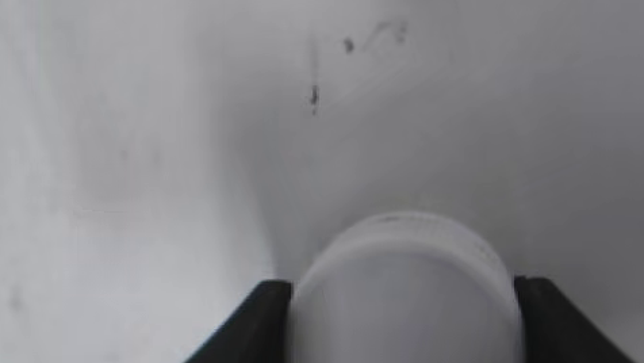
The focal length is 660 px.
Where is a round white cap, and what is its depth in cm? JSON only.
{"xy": [405, 340], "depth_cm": 10.6}
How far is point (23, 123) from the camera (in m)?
0.118
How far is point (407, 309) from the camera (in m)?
0.105
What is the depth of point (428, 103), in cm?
11.2
